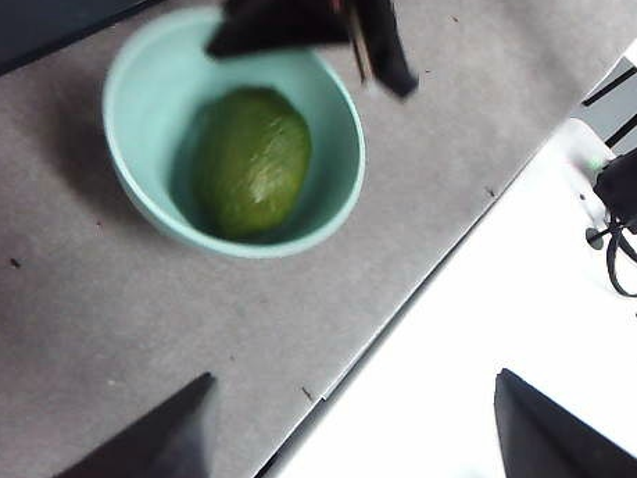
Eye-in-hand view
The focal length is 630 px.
please estimate depth for point (x=117, y=275)
Give it in mm. No need to be exact.

325 millimetres

Is it point (x=272, y=393) or point (x=537, y=178) that's closer to the camera?

point (x=272, y=393)

Checking: how far is the light blue-green round bowl at (x=156, y=70) from my camera right now in mm? No need to be exact.

315 millimetres

Could you tell me how far apart point (x=117, y=275) and the light blue-green round bowl at (x=156, y=70) really are in mm? No need to be exact.

104 millimetres

Checking: how far is point (x=404, y=302) from my camera right now in mm? No need to be exact.

400 millimetres

